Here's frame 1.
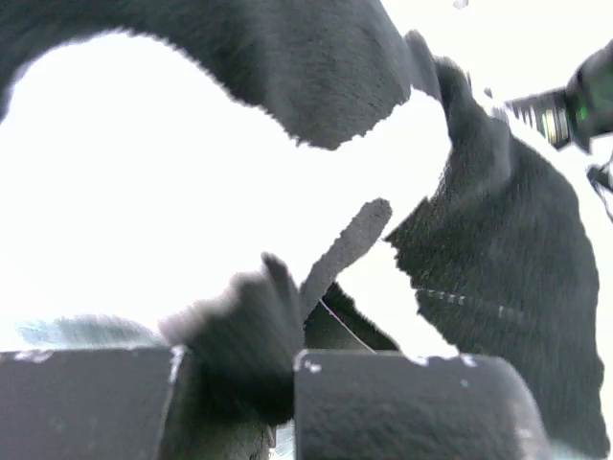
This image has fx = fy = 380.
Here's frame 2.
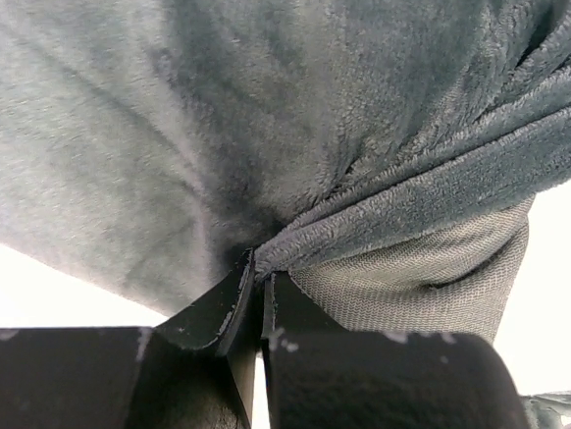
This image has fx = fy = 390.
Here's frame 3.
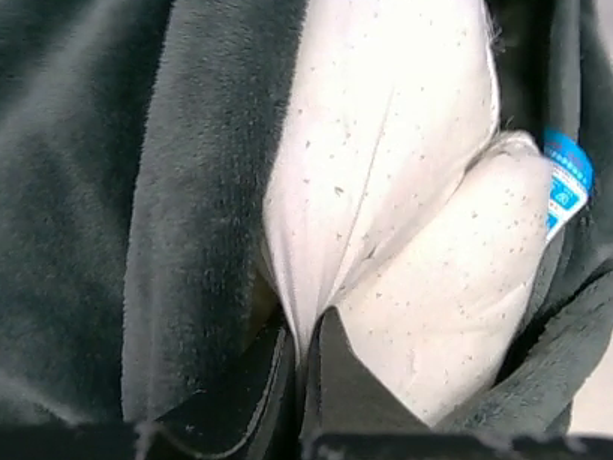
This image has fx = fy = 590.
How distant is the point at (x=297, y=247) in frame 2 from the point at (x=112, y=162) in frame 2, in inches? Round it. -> 3 inches.
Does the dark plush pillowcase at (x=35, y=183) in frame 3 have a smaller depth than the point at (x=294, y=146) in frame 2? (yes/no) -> No.
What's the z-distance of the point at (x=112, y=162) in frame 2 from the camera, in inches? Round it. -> 5 inches.
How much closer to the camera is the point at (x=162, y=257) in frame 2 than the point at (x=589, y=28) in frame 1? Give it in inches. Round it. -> 12 inches.
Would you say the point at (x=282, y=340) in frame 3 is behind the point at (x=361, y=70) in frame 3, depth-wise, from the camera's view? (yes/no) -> No.
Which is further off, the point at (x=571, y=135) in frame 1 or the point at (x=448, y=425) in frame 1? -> The point at (x=571, y=135) in frame 1.
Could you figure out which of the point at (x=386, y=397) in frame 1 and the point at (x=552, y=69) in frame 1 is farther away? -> The point at (x=552, y=69) in frame 1.
